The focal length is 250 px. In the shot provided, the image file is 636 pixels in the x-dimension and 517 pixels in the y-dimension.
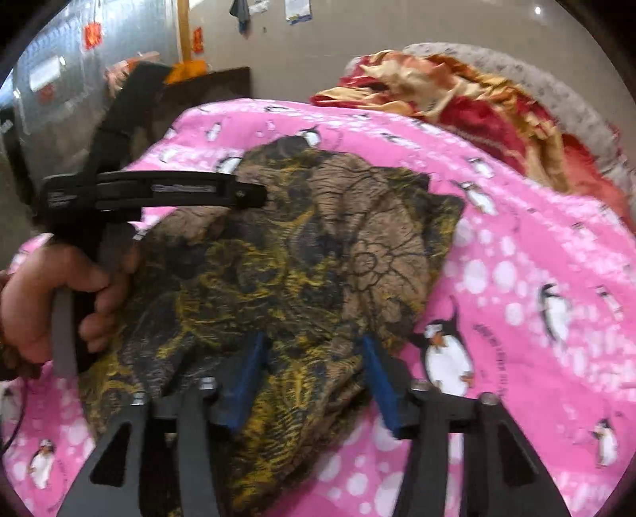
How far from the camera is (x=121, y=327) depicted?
113 mm

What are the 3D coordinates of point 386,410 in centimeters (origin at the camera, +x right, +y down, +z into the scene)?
(2.5, 4.6, 7.0)

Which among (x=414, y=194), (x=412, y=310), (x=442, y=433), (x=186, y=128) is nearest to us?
(x=442, y=433)

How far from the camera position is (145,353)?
0.100 metres

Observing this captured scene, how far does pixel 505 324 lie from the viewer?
114 millimetres

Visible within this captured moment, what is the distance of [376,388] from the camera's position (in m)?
0.085

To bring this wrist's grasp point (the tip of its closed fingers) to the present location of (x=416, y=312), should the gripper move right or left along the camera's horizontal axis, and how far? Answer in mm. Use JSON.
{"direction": "right", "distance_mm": 51}

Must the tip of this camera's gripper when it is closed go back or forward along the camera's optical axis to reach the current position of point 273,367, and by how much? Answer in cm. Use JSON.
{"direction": "back", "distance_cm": 3.0}

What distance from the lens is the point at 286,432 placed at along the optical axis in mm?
79

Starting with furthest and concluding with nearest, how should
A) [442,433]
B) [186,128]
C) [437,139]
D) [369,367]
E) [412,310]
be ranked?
[186,128], [437,139], [412,310], [369,367], [442,433]

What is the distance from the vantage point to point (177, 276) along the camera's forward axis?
130 mm

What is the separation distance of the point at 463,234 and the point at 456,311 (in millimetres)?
55

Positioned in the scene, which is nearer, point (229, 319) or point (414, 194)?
point (229, 319)

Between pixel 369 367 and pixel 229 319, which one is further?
pixel 229 319

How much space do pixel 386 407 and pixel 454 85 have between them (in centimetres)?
74.6

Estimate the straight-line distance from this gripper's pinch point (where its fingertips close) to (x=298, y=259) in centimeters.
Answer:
4.6

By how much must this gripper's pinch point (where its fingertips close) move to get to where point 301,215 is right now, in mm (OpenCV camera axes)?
(-9, -73, 25)

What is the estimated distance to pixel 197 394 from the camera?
67 millimetres

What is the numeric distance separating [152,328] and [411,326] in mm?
138

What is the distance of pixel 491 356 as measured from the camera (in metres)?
0.106

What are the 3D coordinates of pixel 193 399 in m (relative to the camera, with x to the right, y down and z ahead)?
(-0.039, 0.041, 0.065)

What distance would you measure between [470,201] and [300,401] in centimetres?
18.3

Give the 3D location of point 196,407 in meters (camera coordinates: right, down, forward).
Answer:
(-0.037, 0.042, 0.061)

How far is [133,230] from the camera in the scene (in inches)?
4.91

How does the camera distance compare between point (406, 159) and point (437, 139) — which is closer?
point (406, 159)

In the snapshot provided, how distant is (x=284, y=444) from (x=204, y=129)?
1.429 ft

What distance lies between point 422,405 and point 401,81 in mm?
661
